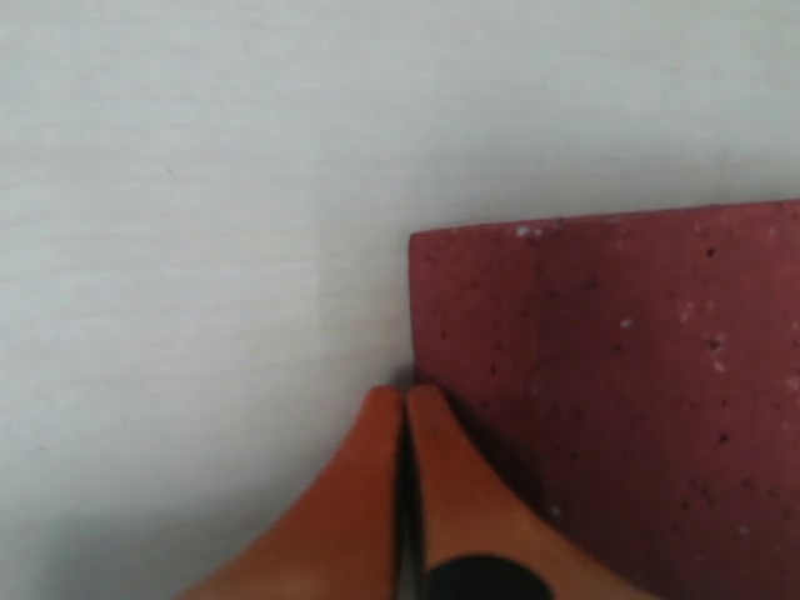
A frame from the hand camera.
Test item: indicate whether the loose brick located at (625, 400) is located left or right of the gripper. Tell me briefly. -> The answer is right.
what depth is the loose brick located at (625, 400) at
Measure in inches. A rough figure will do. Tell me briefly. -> It's roughly 4 inches from the lens.
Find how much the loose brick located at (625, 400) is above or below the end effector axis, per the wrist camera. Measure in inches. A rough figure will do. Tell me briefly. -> 1 inch up.
